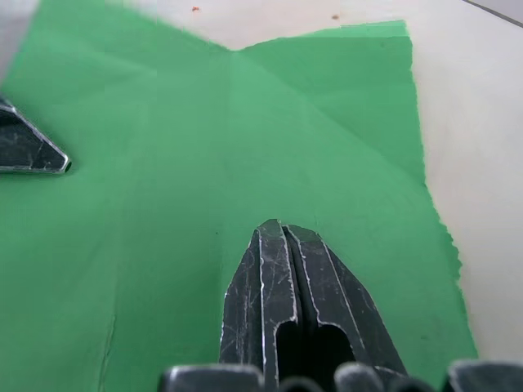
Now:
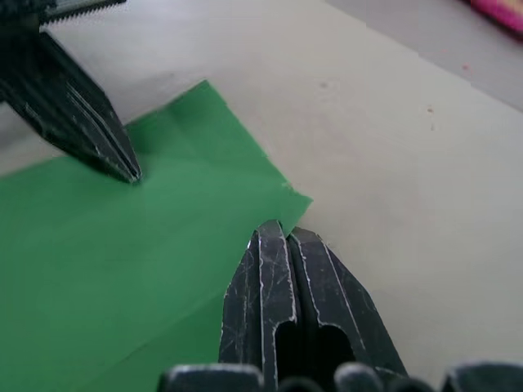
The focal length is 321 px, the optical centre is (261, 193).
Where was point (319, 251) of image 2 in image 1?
on the gripper
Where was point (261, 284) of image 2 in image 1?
on the gripper
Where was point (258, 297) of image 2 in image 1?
on the gripper
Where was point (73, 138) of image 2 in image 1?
moved
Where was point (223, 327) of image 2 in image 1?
on the gripper
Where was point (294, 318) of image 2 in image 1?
on the gripper
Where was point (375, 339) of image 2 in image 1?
on the gripper
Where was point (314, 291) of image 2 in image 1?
on the gripper
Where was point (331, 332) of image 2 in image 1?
on the gripper
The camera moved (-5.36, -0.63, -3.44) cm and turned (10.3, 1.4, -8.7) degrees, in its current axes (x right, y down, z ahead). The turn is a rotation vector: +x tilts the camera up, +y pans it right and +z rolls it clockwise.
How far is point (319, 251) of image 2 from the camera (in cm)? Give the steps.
Same point in image 1: it moves with the camera, so can't triangulate
Depth by eye ≈ 7.6 cm
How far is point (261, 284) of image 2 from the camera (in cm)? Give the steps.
Same point in image 1: it moves with the camera, so can't triangulate
Depth by eye ≈ 6.6 cm
